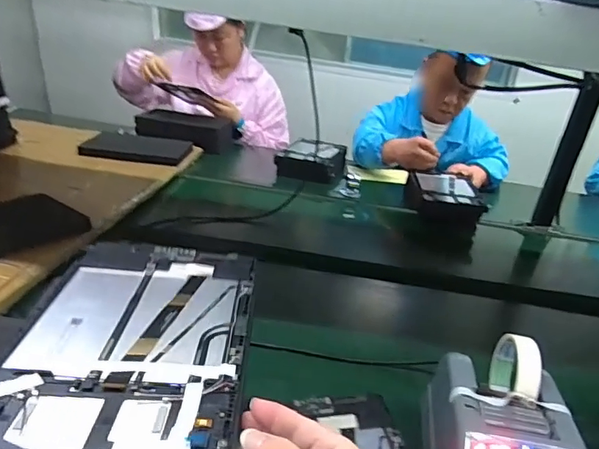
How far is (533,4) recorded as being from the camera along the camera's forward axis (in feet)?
1.41

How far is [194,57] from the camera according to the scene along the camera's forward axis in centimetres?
168.9

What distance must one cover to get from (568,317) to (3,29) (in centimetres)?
264.6

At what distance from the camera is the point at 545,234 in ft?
3.81

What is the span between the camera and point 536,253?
46.82 inches

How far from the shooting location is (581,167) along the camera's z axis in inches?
61.48

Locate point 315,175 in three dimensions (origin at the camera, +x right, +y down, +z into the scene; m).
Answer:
(0.049, -0.127, 1.304)

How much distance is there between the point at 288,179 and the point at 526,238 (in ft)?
2.12

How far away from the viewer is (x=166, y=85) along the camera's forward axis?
1446 mm

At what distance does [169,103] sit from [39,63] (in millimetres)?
1091

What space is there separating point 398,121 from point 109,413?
1.32 metres

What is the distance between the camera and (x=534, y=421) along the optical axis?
39.9cm

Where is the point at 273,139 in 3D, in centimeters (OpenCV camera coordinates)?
(-8.3, -28.2, 169.2)

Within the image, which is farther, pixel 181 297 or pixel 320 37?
pixel 320 37

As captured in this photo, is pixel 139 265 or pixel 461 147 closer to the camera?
pixel 139 265

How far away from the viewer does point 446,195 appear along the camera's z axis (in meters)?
1.10

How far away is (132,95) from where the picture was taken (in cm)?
154.5

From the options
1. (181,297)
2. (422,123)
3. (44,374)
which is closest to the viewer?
(44,374)

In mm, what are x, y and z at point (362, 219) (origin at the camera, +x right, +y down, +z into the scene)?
(191, -11, 1403)

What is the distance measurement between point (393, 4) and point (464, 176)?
0.89 meters

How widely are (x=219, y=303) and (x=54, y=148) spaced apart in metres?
1.08

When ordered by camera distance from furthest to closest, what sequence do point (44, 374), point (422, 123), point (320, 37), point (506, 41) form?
1. point (320, 37)
2. point (422, 123)
3. point (506, 41)
4. point (44, 374)

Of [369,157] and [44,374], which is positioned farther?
[369,157]
